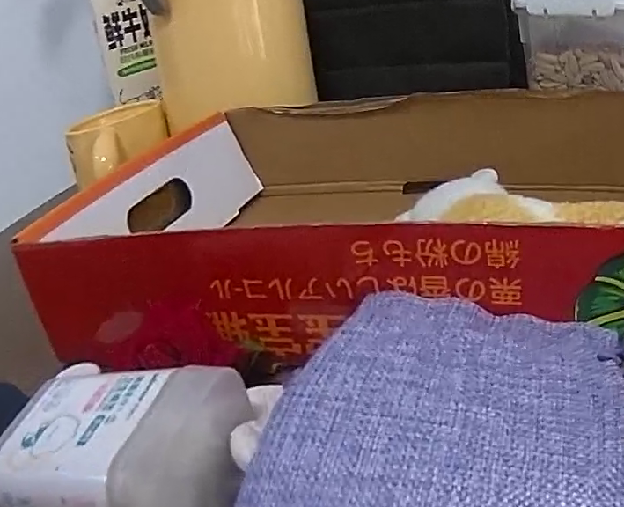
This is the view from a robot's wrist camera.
The photo places the white label near 113,461 at a depth of eighteen centimetres.
From where the picture was taken, the purple woven bag near 448,496 is about fourteen centimetres away.
The nearer to the camera, of the red cardboard box near 351,294 and the snack container near 580,43, is the red cardboard box.
When point 431,351 and point 481,216 are compared by distance to the camera, the closer is point 431,351.
